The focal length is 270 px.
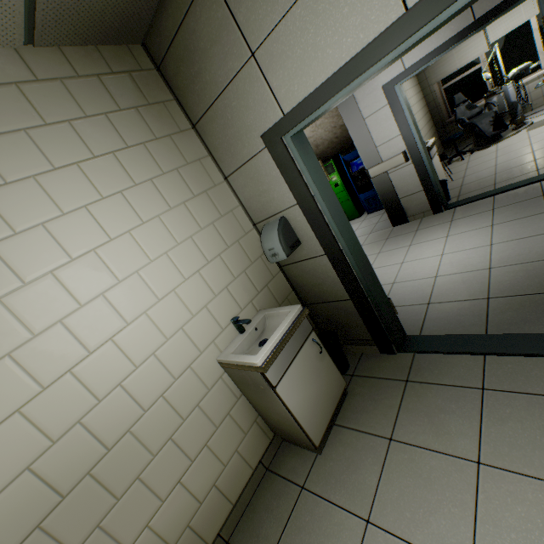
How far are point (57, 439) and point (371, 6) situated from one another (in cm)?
269

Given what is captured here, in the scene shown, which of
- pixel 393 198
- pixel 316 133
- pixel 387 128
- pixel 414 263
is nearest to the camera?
pixel 414 263

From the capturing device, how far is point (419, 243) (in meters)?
4.04

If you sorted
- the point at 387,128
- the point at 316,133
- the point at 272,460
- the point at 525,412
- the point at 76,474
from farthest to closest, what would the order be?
1. the point at 316,133
2. the point at 387,128
3. the point at 272,460
4. the point at 525,412
5. the point at 76,474

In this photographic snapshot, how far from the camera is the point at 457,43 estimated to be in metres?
3.41

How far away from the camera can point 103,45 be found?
1.95 metres

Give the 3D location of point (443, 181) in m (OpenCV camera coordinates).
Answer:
(3.03, -1.60, 4.81)

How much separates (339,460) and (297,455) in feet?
1.22

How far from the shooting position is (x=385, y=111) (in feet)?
13.9

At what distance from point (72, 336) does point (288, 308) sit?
1403mm

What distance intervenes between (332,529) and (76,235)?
7.64 feet

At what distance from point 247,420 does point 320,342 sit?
85 centimetres

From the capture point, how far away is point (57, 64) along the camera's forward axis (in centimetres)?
173

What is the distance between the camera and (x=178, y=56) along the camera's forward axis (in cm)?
204

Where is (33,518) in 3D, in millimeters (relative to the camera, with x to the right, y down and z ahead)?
(-1146, 1187, 1308)

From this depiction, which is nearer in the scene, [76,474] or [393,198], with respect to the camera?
[76,474]

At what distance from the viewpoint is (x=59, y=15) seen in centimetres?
158

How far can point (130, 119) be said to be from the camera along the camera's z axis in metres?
1.99

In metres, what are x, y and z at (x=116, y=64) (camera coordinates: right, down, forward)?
(-1.14, -1.52, 1.99)

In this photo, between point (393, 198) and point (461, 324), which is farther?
point (393, 198)

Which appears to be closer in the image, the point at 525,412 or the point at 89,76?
the point at 525,412

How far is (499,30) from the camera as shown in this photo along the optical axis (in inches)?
249

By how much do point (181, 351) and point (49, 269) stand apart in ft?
3.05
